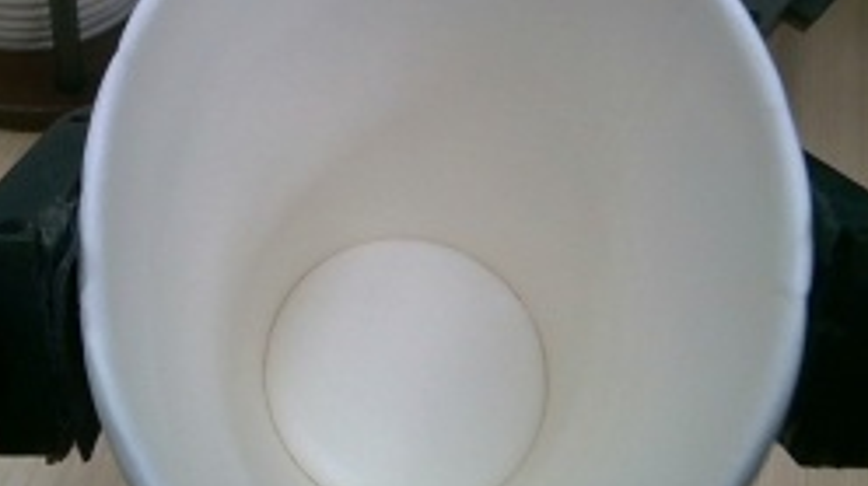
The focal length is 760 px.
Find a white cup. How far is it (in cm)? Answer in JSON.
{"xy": [449, 232], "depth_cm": 12.7}
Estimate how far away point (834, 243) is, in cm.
7.1
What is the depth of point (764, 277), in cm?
7.0
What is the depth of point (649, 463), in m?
0.073
